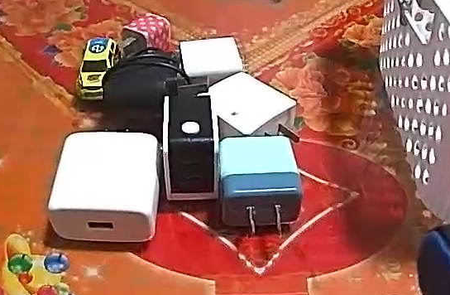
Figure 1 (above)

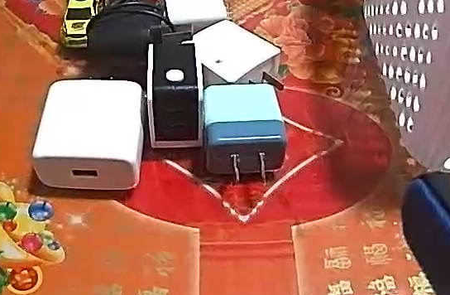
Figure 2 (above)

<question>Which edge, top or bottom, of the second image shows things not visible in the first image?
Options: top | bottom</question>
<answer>bottom</answer>
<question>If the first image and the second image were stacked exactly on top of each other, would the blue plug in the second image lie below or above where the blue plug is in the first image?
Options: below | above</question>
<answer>above</answer>
